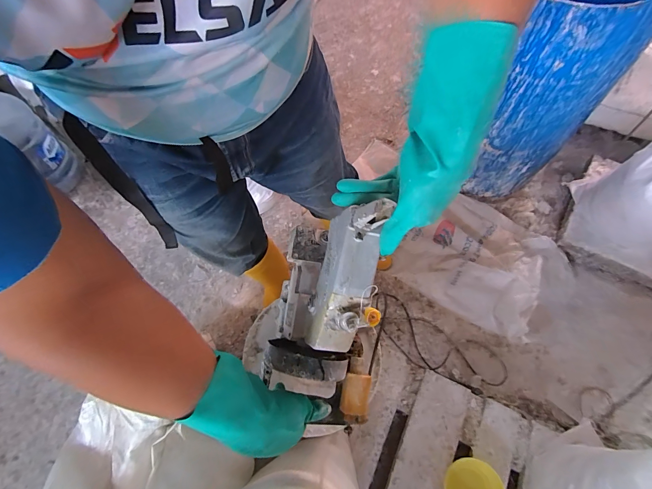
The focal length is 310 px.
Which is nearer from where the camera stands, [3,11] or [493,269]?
[3,11]

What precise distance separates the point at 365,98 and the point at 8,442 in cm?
203.1

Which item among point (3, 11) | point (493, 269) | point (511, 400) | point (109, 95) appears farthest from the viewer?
point (493, 269)

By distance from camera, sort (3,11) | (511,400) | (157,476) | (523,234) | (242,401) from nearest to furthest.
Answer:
(3,11) < (242,401) < (157,476) < (511,400) < (523,234)

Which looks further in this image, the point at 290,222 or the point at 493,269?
the point at 290,222

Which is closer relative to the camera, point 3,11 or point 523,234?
point 3,11

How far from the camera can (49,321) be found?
0.671 ft

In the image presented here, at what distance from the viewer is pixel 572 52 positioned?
2.541 feet

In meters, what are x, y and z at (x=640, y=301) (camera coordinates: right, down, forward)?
(1.200, 0.219, 1.189)

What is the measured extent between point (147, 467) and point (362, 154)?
54.20 inches

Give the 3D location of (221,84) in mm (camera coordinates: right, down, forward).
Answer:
(-92, -142, 275)

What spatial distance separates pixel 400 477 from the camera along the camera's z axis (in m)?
0.85

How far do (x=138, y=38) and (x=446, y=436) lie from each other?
107.6cm

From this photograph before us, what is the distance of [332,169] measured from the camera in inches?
25.01

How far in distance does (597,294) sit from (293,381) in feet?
4.13

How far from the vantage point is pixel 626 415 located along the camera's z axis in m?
1.02

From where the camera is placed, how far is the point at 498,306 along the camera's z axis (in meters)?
1.11

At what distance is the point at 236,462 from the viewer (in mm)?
595

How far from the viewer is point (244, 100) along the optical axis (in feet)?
1.01

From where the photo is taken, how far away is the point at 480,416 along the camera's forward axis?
916mm

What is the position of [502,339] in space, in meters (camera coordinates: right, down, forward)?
(0.636, 0.341, 1.123)

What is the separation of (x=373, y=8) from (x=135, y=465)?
100.10 inches

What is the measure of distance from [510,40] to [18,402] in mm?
1624
